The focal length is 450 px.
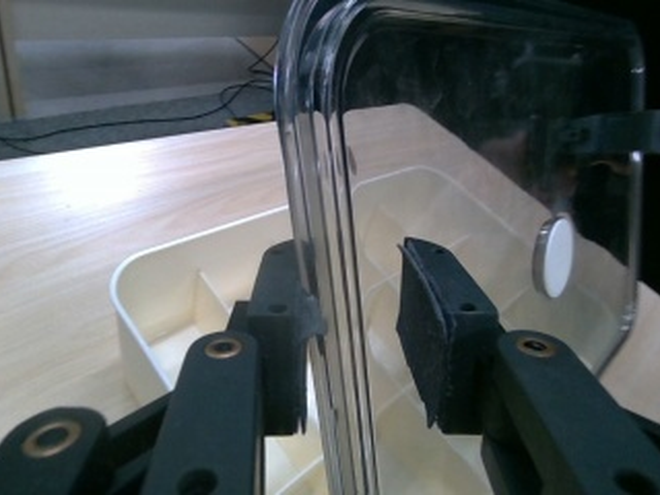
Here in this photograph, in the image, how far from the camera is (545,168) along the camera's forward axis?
25.7 centimetres

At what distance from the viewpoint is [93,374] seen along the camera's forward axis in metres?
0.251

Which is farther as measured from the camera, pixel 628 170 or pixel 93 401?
pixel 628 170

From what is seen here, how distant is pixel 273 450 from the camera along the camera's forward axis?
252 mm

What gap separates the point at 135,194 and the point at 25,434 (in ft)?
1.103

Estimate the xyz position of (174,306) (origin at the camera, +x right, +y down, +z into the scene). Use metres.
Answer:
(-0.096, 0.036, 0.270)

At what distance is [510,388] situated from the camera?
0.064 m

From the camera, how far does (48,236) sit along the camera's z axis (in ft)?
0.999

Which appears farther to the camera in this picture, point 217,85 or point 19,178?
point 217,85

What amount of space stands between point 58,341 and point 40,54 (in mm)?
1478

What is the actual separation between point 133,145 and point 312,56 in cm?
36.6

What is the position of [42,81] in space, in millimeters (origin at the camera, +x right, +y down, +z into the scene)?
(-906, -523, 1363)

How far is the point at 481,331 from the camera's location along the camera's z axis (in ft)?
0.243

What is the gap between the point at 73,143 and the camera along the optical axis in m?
1.291

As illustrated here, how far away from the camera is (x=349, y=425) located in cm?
9.3

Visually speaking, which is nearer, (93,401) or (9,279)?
(93,401)

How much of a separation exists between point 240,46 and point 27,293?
1.812 m

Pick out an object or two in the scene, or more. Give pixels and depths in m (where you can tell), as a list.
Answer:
- box (141, 300): 0.244 m
- white round disc (555, 254)
- lid (493, 155)
